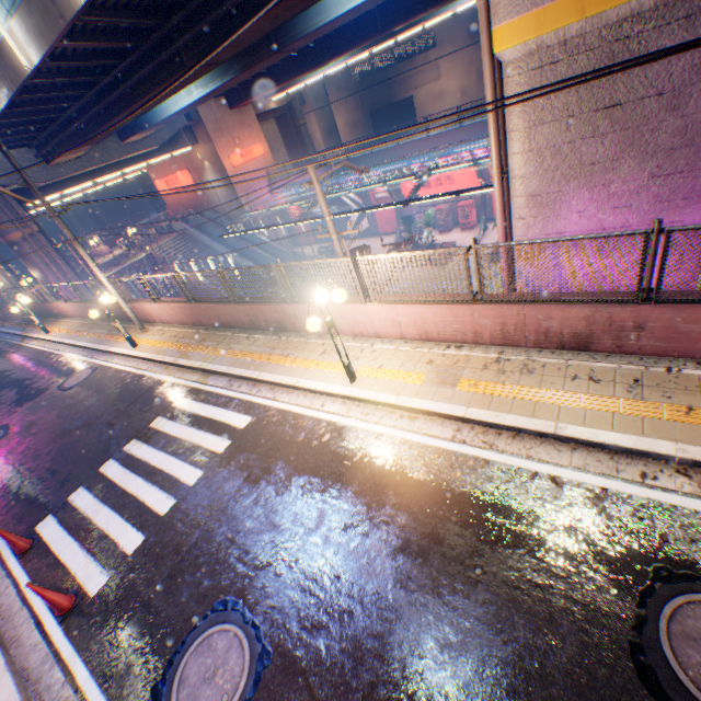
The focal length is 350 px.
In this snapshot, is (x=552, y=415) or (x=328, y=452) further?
(x=328, y=452)

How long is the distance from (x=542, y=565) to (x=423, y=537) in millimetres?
1478

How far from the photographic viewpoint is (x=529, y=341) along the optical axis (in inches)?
268

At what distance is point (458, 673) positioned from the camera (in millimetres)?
3738

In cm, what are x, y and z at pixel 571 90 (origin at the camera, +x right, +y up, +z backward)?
(347, 409, -552)

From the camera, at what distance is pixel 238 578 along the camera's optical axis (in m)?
5.32

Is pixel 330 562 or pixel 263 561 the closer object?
pixel 330 562

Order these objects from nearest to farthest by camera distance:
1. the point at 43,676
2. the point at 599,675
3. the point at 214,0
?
the point at 599,675, the point at 43,676, the point at 214,0

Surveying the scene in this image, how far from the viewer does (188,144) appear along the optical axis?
104ft

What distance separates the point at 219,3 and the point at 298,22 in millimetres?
5523

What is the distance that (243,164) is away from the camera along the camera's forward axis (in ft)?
112

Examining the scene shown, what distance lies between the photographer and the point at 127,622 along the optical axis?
5328 millimetres

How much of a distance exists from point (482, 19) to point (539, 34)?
1111 mm

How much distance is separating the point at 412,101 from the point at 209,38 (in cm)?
4170

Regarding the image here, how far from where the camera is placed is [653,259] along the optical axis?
509 cm

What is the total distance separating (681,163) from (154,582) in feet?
35.0

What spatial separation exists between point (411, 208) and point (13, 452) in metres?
29.8

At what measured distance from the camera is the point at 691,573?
3.78 metres

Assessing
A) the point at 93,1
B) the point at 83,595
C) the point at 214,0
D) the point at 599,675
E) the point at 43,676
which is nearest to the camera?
the point at 599,675

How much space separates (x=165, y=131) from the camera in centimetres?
2850

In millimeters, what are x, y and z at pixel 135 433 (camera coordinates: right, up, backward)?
(-5786, -2223, -9422)

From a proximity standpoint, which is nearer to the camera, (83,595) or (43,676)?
(43,676)

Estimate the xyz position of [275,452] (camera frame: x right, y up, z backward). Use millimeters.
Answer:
(-1537, -2098, -7180)
